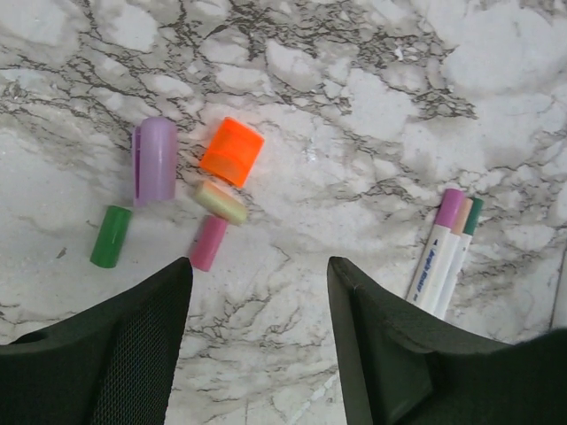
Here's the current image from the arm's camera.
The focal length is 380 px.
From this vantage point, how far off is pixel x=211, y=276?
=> Roughly 22.4 centimeters.
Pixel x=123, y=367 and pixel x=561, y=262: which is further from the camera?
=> Pixel x=561, y=262.
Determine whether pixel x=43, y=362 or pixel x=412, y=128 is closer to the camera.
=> Pixel x=43, y=362.
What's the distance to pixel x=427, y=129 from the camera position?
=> Roughly 28.5 centimeters.
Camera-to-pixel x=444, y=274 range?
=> Roughly 29.5 centimeters.
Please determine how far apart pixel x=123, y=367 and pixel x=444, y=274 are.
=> Roughly 26.7 centimeters.
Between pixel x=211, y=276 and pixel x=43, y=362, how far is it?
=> Roughly 17.3 centimeters.
